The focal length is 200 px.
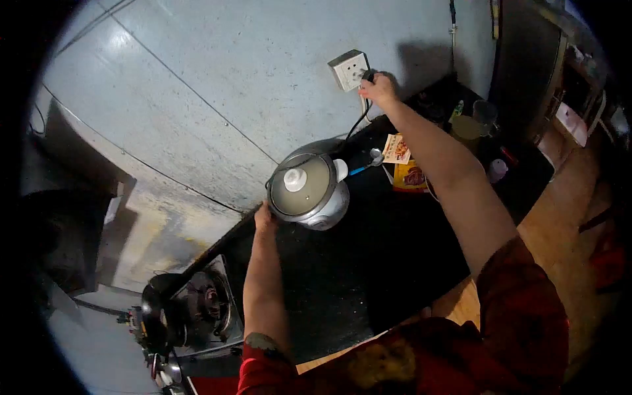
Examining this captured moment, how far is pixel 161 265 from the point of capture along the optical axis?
63.5 centimetres

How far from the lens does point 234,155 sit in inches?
20.19

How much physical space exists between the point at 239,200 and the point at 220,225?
0.149 m

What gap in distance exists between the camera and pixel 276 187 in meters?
0.537

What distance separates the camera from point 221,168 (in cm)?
51.3

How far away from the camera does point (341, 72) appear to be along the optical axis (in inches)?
16.52

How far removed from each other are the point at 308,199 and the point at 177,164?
14.40 inches

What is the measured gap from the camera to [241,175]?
57.5cm

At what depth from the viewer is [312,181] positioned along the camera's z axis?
495mm

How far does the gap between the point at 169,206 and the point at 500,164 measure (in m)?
0.987

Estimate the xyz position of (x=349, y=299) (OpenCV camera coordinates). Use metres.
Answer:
(0.058, 0.292, 0.519)

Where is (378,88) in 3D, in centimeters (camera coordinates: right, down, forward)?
(9.9, -21.5, 35.8)

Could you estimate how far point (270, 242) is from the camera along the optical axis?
1.441 ft

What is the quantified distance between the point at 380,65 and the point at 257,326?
66.8 cm

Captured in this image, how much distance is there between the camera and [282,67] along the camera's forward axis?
38.6 centimetres

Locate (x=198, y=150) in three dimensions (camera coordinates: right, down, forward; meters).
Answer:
(-0.334, -0.117, 0.433)

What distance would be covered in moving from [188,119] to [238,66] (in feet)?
0.539

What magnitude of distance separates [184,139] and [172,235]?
0.414 metres
